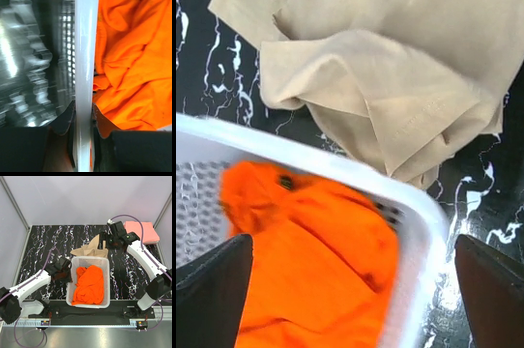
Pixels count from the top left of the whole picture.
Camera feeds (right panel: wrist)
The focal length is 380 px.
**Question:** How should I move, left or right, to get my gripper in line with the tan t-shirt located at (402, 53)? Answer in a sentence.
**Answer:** Measured against the claw, the tan t-shirt located at (402, 53) lies right.

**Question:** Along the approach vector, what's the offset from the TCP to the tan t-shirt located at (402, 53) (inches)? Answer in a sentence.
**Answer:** Projected onto the approach axis, the distance from the fingertips to the tan t-shirt located at (402, 53) comes to 6.9 in.

